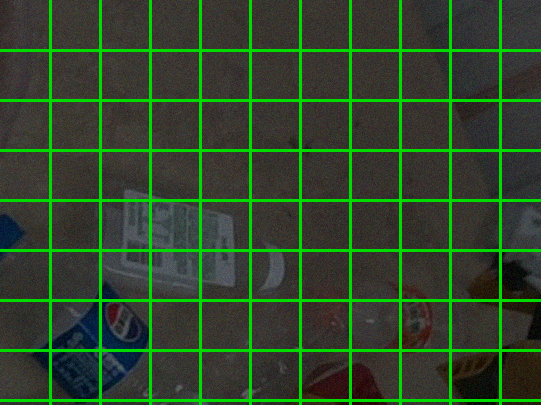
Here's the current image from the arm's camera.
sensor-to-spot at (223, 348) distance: 520 mm.
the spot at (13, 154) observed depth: 453 mm.
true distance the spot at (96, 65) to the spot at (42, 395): 240 mm.
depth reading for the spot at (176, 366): 439 mm.
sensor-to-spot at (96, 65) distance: 523 mm.
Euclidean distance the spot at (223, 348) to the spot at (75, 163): 169 mm.
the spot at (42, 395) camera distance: 423 mm.
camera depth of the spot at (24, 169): 457 mm.
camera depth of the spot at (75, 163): 485 mm.
